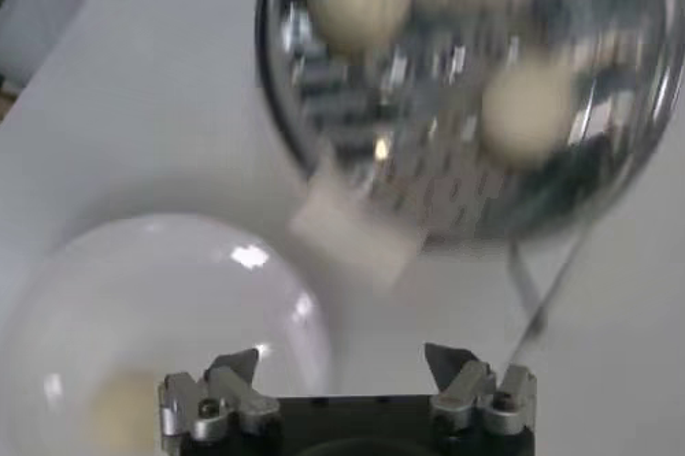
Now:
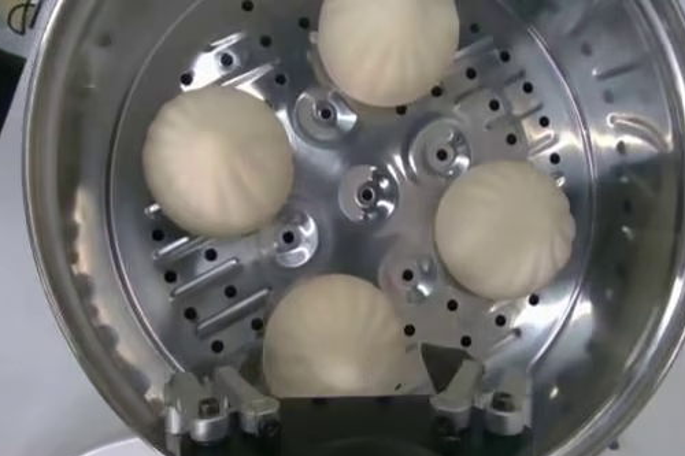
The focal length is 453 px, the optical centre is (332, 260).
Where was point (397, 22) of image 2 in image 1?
out of view
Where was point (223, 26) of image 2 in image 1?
out of view
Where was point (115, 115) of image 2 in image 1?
out of view
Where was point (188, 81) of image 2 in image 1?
out of view
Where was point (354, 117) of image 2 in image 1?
out of view
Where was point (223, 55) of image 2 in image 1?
out of view
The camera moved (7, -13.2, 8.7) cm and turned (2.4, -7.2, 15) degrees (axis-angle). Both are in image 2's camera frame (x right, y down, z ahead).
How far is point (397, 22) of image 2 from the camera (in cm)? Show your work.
Same point in image 1: out of view, so can't triangulate
Depth ≈ 22.3 cm
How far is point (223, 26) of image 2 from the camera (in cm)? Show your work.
Same point in image 1: out of view, so can't triangulate
Depth ≈ 24.7 cm
